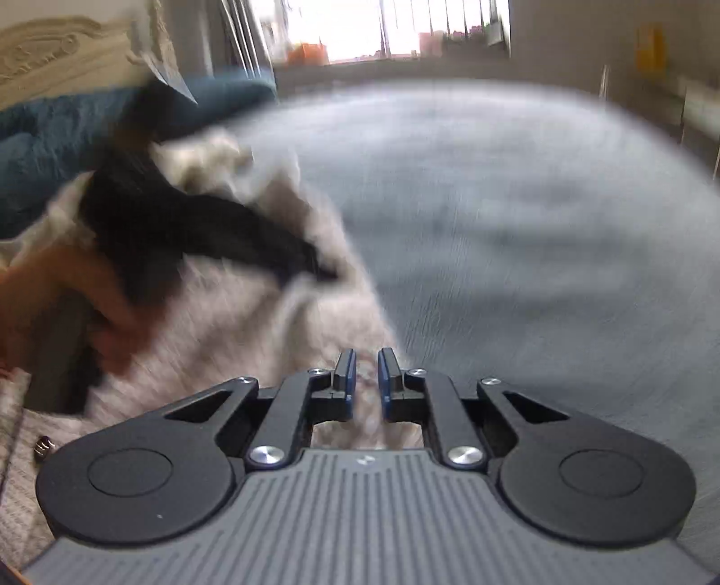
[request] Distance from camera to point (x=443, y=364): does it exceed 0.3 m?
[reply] no
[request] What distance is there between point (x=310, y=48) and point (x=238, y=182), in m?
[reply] 1.75 m
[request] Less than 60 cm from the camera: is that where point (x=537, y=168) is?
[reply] yes
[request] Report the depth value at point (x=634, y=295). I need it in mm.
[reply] 204 mm
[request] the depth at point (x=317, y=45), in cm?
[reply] 168 cm
